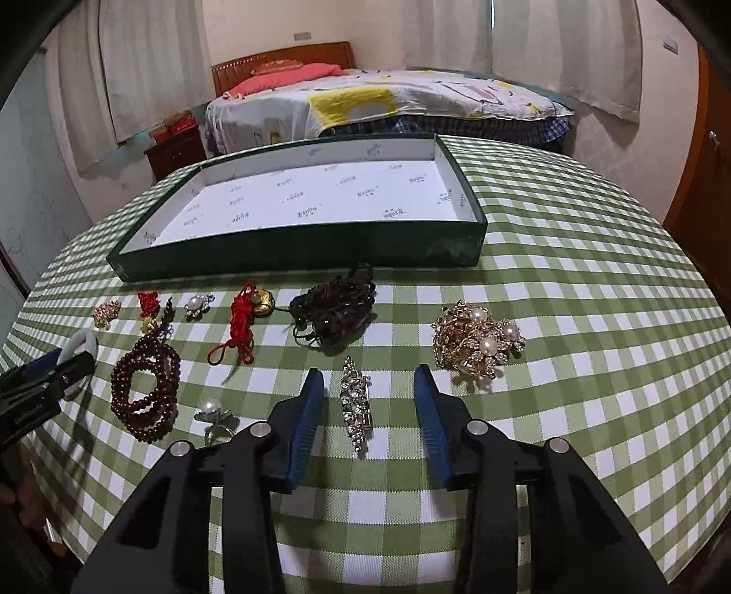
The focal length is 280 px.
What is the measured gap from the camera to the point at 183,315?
0.550ft

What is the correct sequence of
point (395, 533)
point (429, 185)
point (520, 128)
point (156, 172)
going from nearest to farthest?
point (395, 533) → point (429, 185) → point (520, 128) → point (156, 172)

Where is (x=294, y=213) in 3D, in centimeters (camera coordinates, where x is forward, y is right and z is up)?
(23.7, -6.7, 8.3)

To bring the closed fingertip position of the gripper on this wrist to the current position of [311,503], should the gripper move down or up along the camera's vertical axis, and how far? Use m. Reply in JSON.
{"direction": "down", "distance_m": 0.044}

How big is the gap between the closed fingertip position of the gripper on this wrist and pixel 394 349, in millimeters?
22

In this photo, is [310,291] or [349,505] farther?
[310,291]

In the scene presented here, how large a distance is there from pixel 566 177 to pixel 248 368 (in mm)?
433

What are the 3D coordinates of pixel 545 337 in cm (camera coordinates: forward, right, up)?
(13.5, 9.9, -1.8)

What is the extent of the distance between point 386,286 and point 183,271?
16.3 centimetres

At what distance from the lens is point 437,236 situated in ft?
0.515

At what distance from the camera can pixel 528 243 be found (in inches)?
7.51

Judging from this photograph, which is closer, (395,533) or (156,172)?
(395,533)

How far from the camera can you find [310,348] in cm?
14.4

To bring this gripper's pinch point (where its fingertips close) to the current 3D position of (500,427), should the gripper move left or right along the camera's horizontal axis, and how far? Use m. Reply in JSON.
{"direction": "right", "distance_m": 0.058}

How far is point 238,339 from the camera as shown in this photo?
13.8cm

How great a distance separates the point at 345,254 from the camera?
6.81 inches

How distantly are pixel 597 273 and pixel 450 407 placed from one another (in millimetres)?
179

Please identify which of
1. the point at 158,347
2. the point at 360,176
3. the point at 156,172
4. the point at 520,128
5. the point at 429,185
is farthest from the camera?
the point at 156,172

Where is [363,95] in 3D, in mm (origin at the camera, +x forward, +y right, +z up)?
(502, -12, 474)

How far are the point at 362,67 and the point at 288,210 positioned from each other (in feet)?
9.114

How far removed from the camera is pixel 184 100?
1.407 meters

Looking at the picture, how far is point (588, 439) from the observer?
9.3 centimetres

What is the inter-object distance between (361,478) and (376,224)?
128 mm

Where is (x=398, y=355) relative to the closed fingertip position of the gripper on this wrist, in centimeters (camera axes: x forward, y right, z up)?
(0.8, 1.3, 1.2)

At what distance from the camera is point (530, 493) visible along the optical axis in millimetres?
60

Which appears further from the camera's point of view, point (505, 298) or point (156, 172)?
point (156, 172)

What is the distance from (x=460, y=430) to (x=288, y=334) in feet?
0.349
